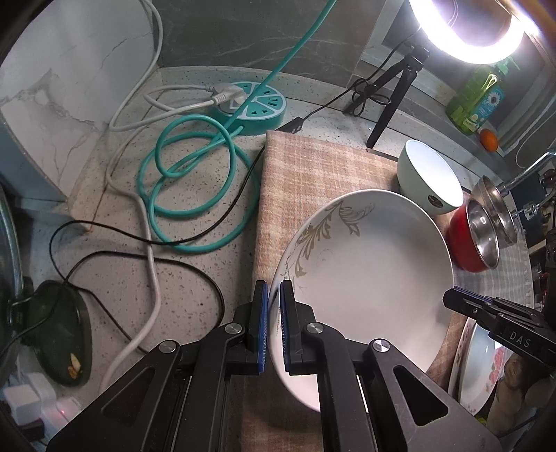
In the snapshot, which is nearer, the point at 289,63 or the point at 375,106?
the point at 289,63

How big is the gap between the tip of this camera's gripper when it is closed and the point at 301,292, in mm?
28

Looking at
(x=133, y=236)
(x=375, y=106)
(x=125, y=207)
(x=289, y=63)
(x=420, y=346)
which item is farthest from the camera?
(x=375, y=106)

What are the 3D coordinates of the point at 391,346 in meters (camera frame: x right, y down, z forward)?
(0.044, 0.044, 0.062)

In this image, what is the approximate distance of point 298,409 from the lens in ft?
0.459

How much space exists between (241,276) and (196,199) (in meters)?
0.104

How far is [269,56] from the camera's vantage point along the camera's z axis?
0.279 metres

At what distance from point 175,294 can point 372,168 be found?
289 mm

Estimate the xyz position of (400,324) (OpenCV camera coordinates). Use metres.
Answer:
(0.114, 0.085, 0.152)

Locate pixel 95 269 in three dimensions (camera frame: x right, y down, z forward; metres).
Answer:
(-0.205, 0.046, 0.178)

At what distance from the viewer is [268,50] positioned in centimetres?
26.7

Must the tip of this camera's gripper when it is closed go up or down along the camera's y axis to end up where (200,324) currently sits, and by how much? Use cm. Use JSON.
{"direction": "down", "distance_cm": 5.7}

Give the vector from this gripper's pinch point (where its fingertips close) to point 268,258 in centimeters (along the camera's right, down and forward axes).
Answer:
(-0.4, -1.0, 5.4)

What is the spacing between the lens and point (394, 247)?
16.7 centimetres

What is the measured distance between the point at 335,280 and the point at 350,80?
1.187ft

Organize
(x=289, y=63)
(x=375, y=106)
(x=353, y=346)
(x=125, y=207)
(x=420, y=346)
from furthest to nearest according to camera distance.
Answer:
(x=375, y=106) > (x=289, y=63) > (x=125, y=207) > (x=420, y=346) > (x=353, y=346)

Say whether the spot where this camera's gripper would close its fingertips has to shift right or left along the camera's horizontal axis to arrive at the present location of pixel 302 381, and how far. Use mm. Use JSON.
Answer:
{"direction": "right", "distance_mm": 19}

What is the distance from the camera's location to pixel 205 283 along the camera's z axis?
201 mm

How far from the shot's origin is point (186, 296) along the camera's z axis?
7.59 inches

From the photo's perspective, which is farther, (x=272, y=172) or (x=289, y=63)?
(x=289, y=63)

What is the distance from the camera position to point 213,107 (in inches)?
10.40

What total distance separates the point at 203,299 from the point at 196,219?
87 mm

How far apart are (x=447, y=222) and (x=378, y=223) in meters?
0.212

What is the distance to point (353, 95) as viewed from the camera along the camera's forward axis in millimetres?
304

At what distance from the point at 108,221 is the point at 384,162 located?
1.260ft

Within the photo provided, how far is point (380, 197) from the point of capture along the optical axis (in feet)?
0.507

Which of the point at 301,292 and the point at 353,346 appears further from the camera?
the point at 301,292
